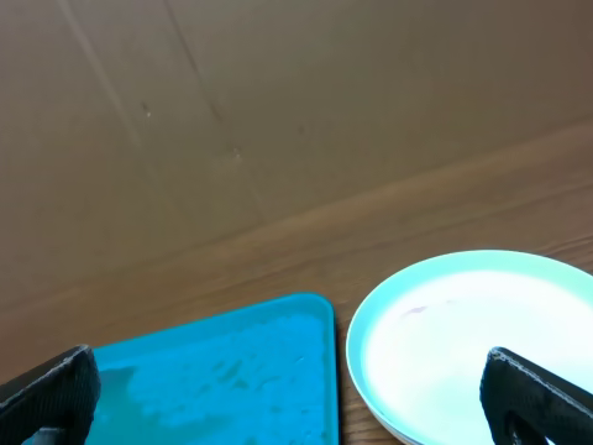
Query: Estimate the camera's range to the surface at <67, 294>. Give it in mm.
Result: 727 mm.
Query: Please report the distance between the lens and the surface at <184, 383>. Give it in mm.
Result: 388 mm.
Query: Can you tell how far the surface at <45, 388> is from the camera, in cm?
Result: 7.4 cm.
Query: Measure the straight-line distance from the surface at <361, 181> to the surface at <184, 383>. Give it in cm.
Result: 38.3 cm.
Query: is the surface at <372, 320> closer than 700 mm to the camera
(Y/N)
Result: Y.
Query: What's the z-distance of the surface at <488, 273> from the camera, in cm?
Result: 34.2 cm.
